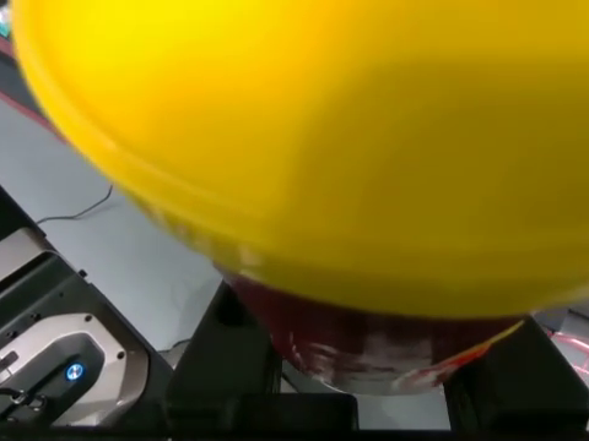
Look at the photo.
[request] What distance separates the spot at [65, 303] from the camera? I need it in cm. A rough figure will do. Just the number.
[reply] 45
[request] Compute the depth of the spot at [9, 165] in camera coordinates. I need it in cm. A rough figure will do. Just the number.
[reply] 163
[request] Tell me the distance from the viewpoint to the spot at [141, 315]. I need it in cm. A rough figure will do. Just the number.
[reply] 130
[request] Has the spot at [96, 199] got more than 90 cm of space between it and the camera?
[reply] Yes.
